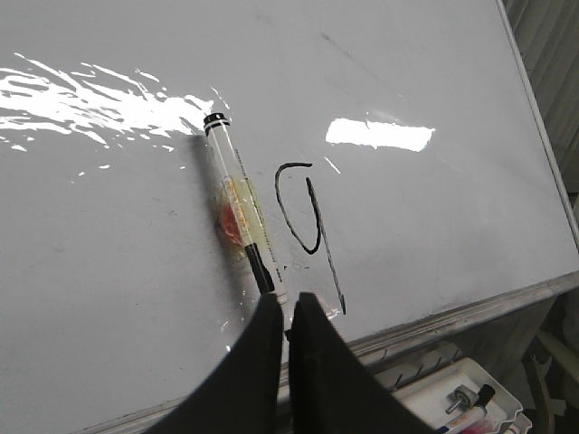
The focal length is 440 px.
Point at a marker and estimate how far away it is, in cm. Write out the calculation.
Position in the image: (238, 189)
Edge pixels: (229, 213), (257, 205)
Apparent span = sqrt((257 - 229)^2 + (213 - 205)^2) = 29 px
Physical span ≈ 1.7 cm
Depth = focal length * physical span / apparent span = 440 * 1.7 / 29 = 25.8 cm
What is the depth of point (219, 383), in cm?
7.3
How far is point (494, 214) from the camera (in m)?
0.49
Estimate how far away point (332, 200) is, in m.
0.33
